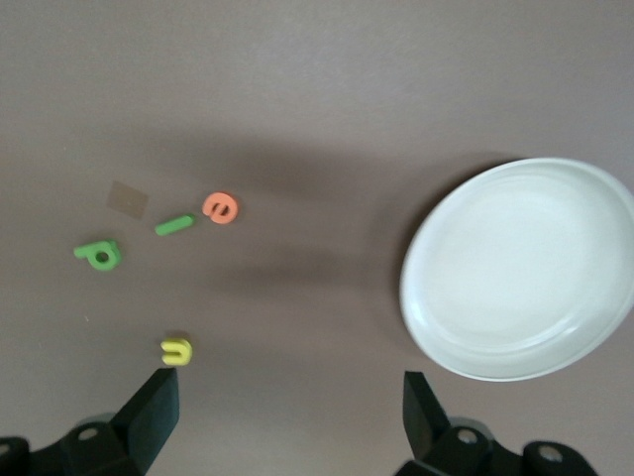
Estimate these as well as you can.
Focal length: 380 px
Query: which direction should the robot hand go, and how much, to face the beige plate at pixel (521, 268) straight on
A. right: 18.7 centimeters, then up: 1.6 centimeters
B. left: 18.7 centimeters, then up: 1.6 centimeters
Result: A. right: 18.7 centimeters, then up: 1.6 centimeters
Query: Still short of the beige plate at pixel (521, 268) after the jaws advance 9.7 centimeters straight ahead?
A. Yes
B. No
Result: A. Yes
